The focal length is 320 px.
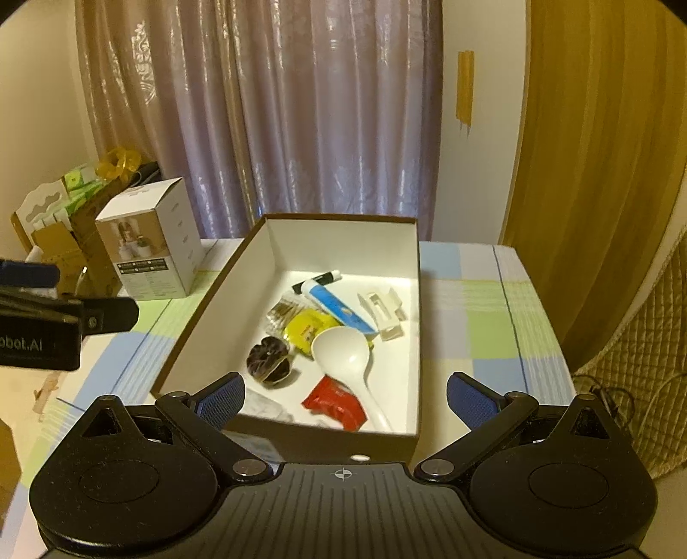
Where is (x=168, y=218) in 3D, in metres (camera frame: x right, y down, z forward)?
(-0.279, -0.126, 0.453)

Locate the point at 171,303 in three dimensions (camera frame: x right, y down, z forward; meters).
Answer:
(-0.301, 0.012, 0.510)

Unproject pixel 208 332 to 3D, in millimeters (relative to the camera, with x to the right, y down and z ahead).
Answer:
(-157, 41, 351)

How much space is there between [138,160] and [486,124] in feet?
4.83

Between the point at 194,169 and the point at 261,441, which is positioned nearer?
the point at 261,441

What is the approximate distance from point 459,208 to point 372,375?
2.458 feet

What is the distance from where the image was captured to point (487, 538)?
3.7 centimetres

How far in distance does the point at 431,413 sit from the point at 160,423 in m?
0.33

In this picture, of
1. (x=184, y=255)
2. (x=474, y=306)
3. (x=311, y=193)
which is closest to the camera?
(x=474, y=306)

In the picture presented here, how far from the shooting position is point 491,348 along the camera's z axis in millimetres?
409

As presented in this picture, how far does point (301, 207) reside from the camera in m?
1.49

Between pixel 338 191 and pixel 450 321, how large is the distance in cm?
114.8

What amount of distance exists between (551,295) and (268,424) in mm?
716

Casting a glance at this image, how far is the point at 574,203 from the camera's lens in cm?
50.4

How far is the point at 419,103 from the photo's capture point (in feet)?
3.62

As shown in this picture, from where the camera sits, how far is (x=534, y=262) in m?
0.61

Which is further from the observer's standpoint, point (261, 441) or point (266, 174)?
point (266, 174)

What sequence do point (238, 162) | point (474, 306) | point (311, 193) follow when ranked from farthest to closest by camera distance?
point (311, 193), point (238, 162), point (474, 306)

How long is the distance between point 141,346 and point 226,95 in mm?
1158

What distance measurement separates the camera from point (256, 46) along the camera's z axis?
99.0 cm

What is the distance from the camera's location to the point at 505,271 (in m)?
0.53

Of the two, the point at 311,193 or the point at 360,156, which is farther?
the point at 311,193

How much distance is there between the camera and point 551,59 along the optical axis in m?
0.34
